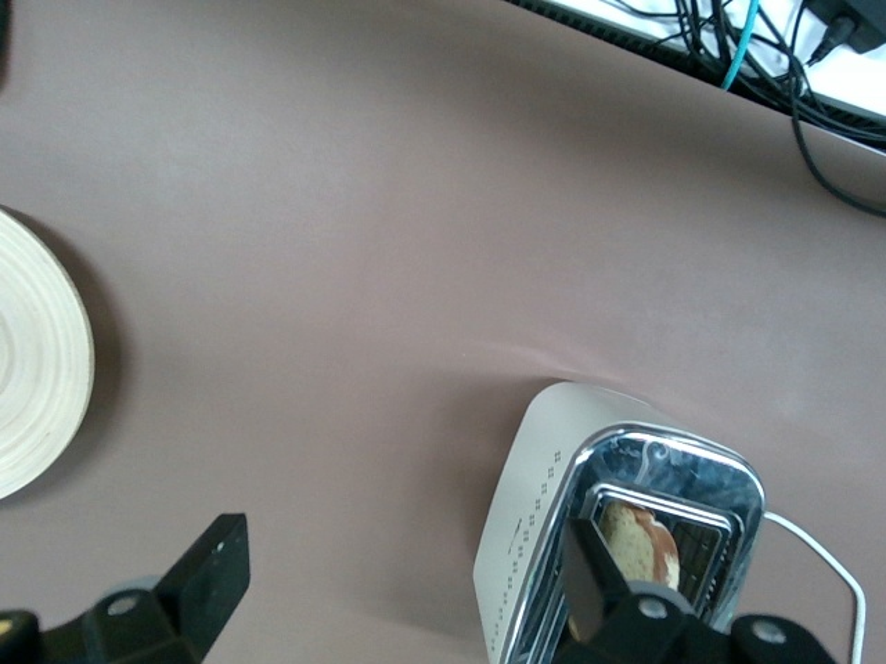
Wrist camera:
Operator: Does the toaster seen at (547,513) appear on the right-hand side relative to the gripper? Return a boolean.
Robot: True
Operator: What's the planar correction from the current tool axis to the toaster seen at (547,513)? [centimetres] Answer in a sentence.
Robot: It's 8.5 cm to the right and 9.3 cm down in the gripper's frame.
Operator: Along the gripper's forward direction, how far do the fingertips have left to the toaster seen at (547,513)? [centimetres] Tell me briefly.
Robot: 20.7 cm more.
